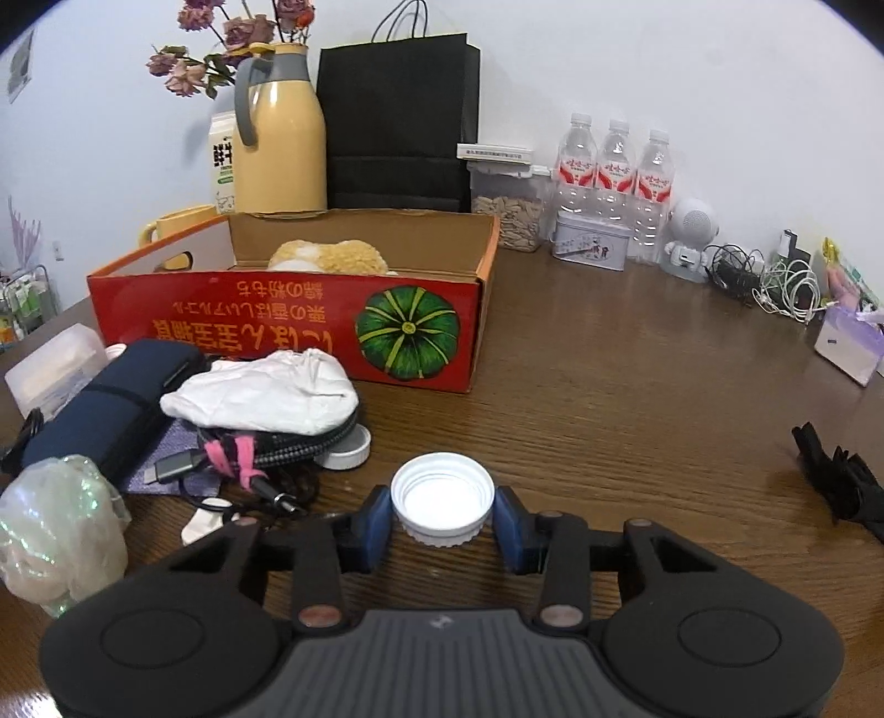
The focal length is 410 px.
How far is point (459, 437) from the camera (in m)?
0.214
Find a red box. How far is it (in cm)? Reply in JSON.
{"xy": [288, 320], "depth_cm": 23.1}
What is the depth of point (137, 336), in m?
0.259
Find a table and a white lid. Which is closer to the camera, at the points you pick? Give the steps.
Table: pixel (635, 386), depth ~ 26.6 cm
White lid: pixel (442, 497), depth ~ 14.0 cm
Depths: 14.0 < 26.6
Closer to the camera: white lid
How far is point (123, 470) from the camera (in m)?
0.157
